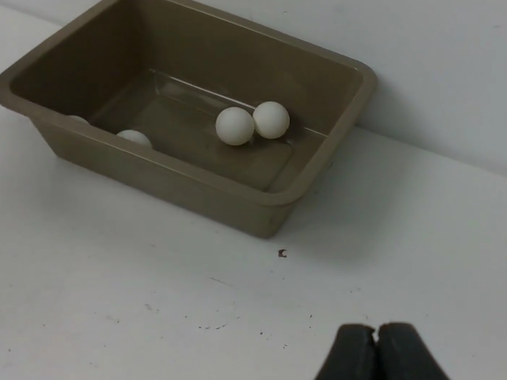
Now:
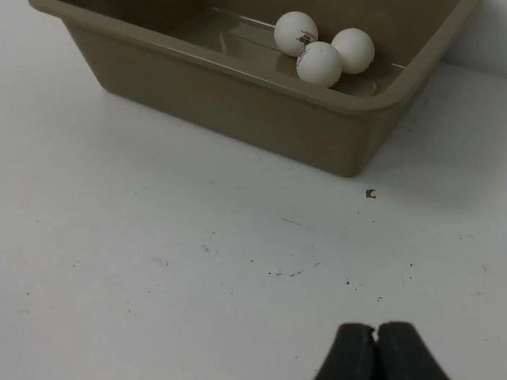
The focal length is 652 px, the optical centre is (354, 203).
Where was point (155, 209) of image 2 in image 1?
[108, 272]
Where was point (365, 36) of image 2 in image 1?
[282, 108]
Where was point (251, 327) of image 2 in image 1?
[187, 373]
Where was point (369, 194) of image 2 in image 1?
[281, 254]
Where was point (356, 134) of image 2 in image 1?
[269, 216]
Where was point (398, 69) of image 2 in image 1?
[309, 136]
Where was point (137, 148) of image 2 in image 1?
[90, 214]
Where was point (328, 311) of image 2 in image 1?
[246, 357]
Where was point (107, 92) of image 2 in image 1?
[59, 158]
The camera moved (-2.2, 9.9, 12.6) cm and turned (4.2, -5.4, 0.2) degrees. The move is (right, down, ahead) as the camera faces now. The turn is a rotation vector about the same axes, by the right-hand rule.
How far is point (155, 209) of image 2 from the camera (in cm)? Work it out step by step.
Same point in image 1: (108, 272)
Lens distortion: small
With the camera's turn undone = (108, 272) rotated by (-4.2, 5.4, -0.2) degrees = (174, 319)
Disparity in y = 319 − 209 = 110 px
Pixels from centre = 319 − 203 = 116 px
Depth = (focal length × move down − pixels from centre × move ahead) ÷ disparity = (652 × 9.9 − 116 × 12.6) ÷ 110 = (6454.8 − 1461.6) ÷ 110 = 4993.2 ÷ 110 = 45.4 cm
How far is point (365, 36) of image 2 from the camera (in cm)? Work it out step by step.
Same point in image 1: (282, 108)
Lens distortion: small
With the camera's turn undone = (282, 108) rotated by (-4.2, 5.4, -0.2) degrees = (344, 157)
Disparity in y = 157 − 36 = 121 px
Pixels from centre = 157 − 203 = -46 px
Depth = (focal length × move down − pixels from centre × move ahead) ÷ disparity = (652 × 9.9 − (-46) × 12.6) ÷ 121 = (6454.8 − (-579.6)) ÷ 121 = 7034.4 ÷ 121 = 58.1 cm
